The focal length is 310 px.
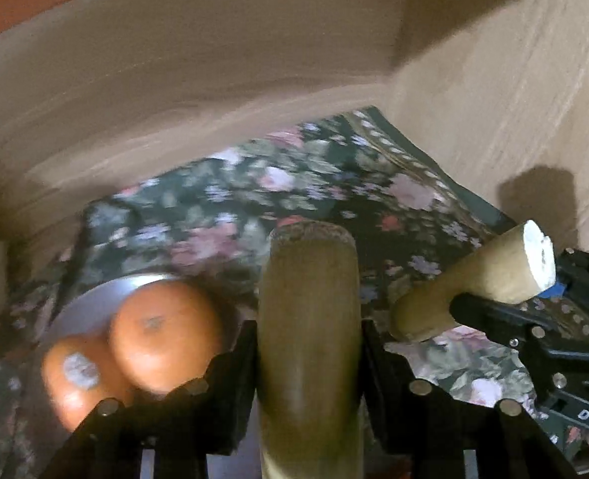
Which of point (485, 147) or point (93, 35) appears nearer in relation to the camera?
point (93, 35)

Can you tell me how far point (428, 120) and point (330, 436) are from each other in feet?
1.210

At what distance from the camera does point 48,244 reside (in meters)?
0.248

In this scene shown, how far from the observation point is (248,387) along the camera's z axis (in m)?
0.087

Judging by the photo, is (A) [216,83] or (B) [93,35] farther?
(A) [216,83]

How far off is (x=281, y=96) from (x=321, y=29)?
0.090 metres

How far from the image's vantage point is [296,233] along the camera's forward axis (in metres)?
0.111

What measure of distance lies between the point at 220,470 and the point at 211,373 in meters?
0.116

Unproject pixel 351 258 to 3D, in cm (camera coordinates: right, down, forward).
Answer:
(2.1, 0.7, 11.1)

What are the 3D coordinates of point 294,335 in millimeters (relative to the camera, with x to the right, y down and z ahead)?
(0, 30, 93)

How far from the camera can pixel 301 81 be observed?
313mm

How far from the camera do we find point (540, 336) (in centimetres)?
9.6

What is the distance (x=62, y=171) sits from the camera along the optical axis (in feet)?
0.759

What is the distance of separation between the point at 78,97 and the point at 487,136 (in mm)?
405

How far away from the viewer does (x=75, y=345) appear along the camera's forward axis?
5.04 inches

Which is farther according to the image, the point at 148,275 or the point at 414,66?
the point at 414,66

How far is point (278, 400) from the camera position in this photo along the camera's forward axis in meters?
0.087

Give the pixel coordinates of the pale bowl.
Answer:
[95,313]
